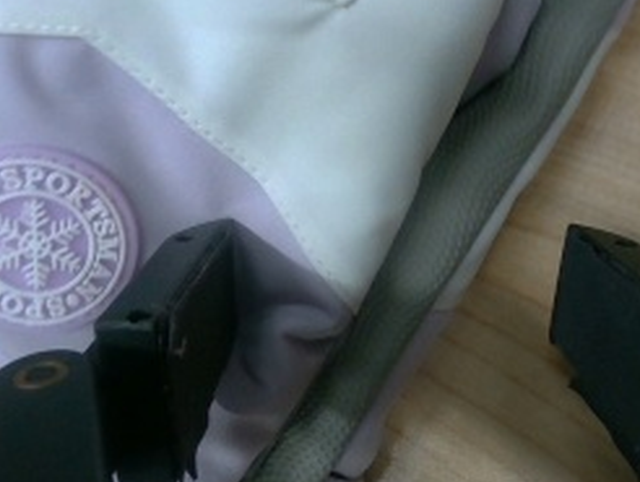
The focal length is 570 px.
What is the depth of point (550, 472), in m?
0.109
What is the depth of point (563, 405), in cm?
11.1
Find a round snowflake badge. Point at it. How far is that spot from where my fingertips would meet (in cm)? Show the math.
Where the fingertips would meet: pixel (384, 272), depth ≈ 11.2 cm
Round snowflake badge: pixel (35, 222), depth ≈ 8.9 cm
Forward = object depth − fingertip depth = 8.9 − 11.2 = -2.3 cm
Right of the fingertips ≈ -5.7 cm
Down from the fingertips ≈ -0.9 cm
Total distance = √(forward² + right² + down²) = √((-2.3)² + (-5.7)² + (-0.9)²) = 6.2 cm
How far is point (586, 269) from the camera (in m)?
0.086
